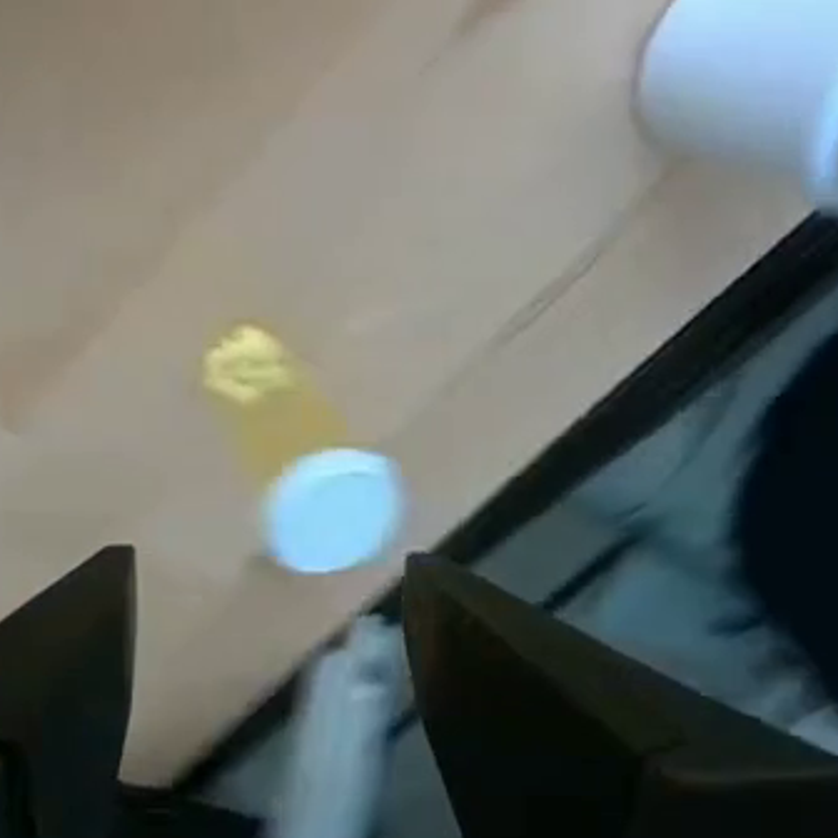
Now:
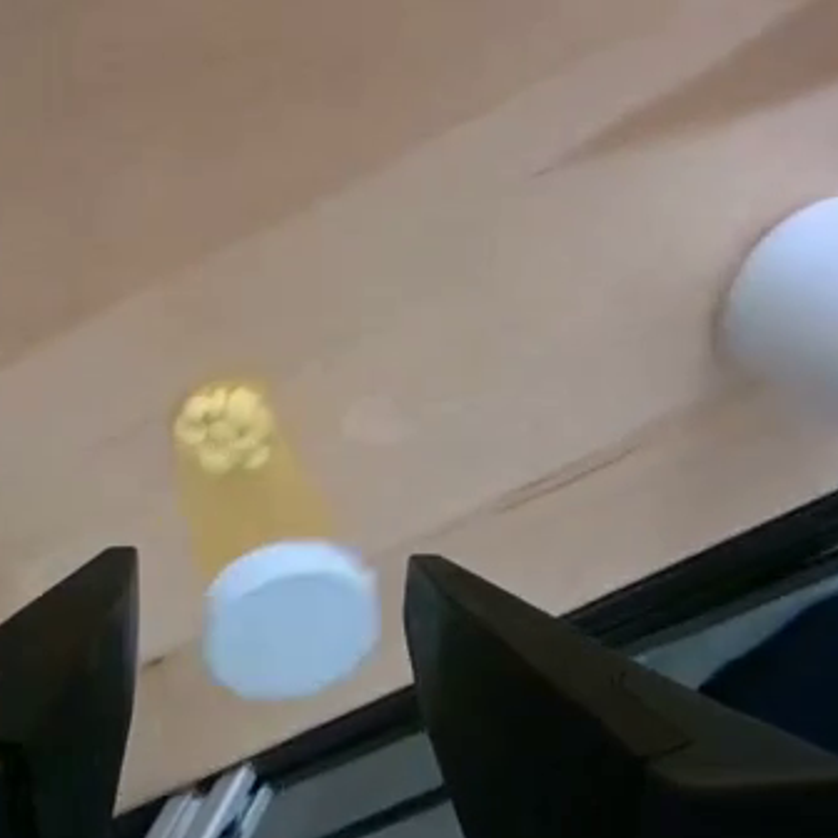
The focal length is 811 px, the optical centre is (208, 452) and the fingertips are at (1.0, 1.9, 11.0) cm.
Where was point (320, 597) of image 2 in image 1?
[349, 488]
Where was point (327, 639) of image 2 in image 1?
[365, 517]
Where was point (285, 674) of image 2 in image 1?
[341, 552]
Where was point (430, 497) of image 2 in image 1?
[432, 356]
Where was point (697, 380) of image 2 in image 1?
[639, 170]
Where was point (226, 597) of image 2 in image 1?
[275, 508]
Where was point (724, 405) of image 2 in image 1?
[668, 182]
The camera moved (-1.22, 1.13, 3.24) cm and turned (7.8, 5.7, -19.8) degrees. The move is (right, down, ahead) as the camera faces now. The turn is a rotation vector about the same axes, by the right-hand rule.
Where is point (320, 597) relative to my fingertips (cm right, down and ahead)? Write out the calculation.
Same point in image 1: (349, 488)
Lens distortion: small
With the camera's turn undone = (349, 488) rotated by (-7.8, -5.7, 19.8) degrees = (231, 629)
Parallax in x = 231 - 320 = -89 px
Pixels from centre = 231 - 208 = 23 px
Depth = (focal length * move right - pixels from centre * move ahead) / parallax = (811 * (-1.22) - 23 * 3.24) / (-89) = (-989.42 - 74.52) / (-89) = -1063.94 / (-89) = 12.0 cm
Right of the camera = (x - centre x) * depth / focal length = (320 - 208) * 12.0 / 811 = 1.7 cm
Down from the camera = (y - centre y) * depth / focal length = (597 - 452) * 12.0 / 811 = 2.1 cm
From the fingertips = (right, down, depth) - fingertips = (1.7, 2.1, 12.0) - (1.0, 1.9, 11.0) = (0.7, 0.2, 1.0) cm
If I closed now, would that point be between the fingertips? maybe
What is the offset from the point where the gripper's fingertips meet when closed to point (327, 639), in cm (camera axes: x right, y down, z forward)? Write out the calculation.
Same point in image 1: (365, 517)
Lens distortion: small
With the camera's turn undone = (365, 517) rotated by (-7.8, -5.7, 19.8) degrees = (236, 663)
Parallax in x = 236 - 327 = -91 px
Pixels from centre = 236 - 208 = 28 px
Depth = (focal length * move right - pixels from centre * move ahead) / parallax = (811 * (-1.22) - 28 * 3.24) / (-91) = (-989.42 - 90.72) / (-91) = -1080.14 / (-91) = 11.9 cm
Right of the camera = (x - centre x) * depth / focal length = (327 - 208) * 11.9 / 811 = 1.7 cm
Down from the camera = (y - centre y) * depth / focal length = (639 - 452) * 11.9 / 811 = 2.7 cm
From the fingertips = (right, down, depth) - fingertips = (1.7, 2.7, 11.9) - (1.0, 1.9, 11.0) = (0.7, 0.8, 0.9) cm
If I closed now, would that point be between the fingertips? maybe
